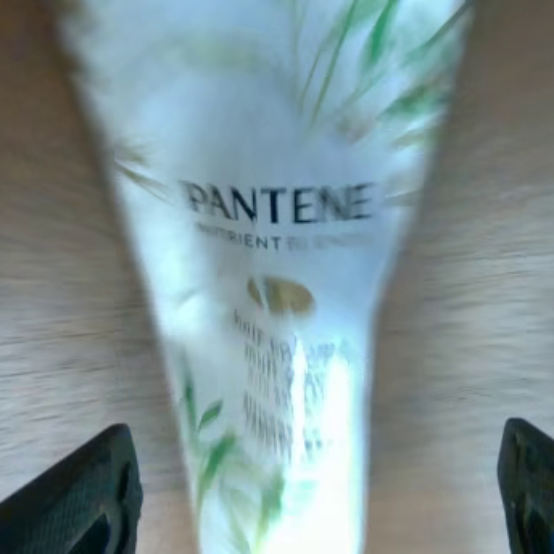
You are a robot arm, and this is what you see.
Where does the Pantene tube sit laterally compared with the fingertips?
0.4 in to the left to line up with the Pantene tube.
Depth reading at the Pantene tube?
It's roughly 3.8 in from the lens.
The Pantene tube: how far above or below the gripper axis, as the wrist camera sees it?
2.4 in up relative to the gripper axis.
